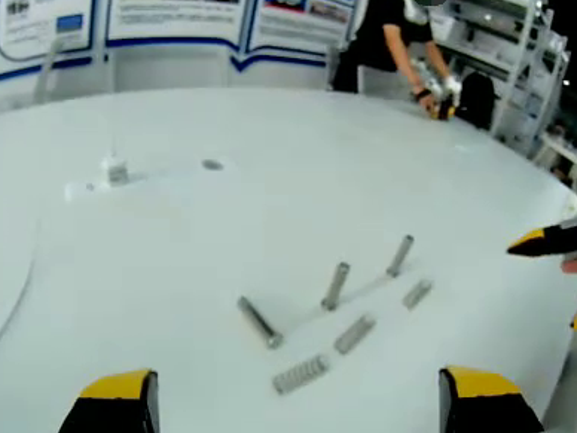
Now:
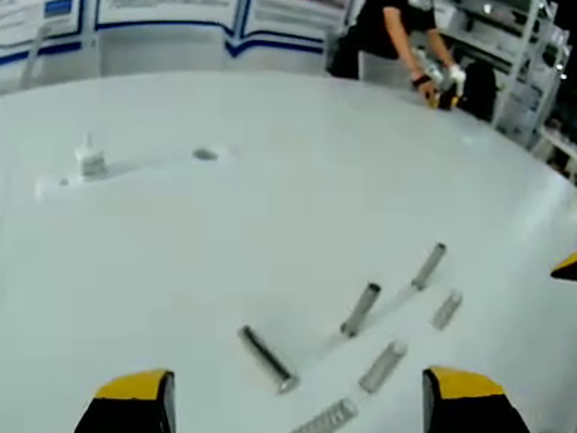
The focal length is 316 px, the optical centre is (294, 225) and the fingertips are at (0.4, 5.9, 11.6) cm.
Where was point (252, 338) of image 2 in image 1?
[247, 304]
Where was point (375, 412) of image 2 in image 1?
[345, 369]
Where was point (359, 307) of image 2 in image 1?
[334, 283]
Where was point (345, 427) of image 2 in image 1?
[320, 378]
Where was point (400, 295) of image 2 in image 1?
[377, 280]
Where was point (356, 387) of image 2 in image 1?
[331, 348]
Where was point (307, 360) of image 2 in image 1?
[291, 325]
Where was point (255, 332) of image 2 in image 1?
[249, 300]
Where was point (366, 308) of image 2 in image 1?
[340, 284]
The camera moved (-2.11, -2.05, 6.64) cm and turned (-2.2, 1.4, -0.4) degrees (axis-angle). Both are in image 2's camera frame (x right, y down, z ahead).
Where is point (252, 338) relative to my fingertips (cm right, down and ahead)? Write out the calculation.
Same point in image 1: (247, 304)
Lens distortion: small
With the camera's turn undone = (247, 304) rotated by (2.2, -1.4, 0.4) degrees = (239, 291)
Parallax in y = 291 - 338 = -47 px
Pixels from centre = 291 - 225 = 66 px
Depth = (focal length * move down - pixels from centre * move ahead) / parallax = (316 * (-2.05) - 66 * 6.64) / (-47) = (-647.8 - 438.24) / (-47) = -1086.04 / (-47) = 23.1 cm
Right of the camera ~ -3.2 cm
Down from the camera ~ 8.7 cm
From the fingertips = (right, down, depth) - fingertips = (-3.2, 8.7, 23.1) - (0.4, 5.9, 11.6) = (-3.6, 2.8, 11.5) cm
Between the fingers? no
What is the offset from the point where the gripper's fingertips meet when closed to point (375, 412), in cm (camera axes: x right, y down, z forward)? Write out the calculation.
Same point in image 1: (345, 369)
Lens distortion: too large to triangulate
Estimated depth ~ 20.1 cm
Right of the camera ~ 6.0 cm
Down from the camera ~ 14.0 cm
From the fingertips = (right, down, depth) - fingertips = (6.0, 14.0, 20.1) - (0.4, 5.9, 11.6) = (5.6, 8.1, 8.5) cm
Between the fingers? no
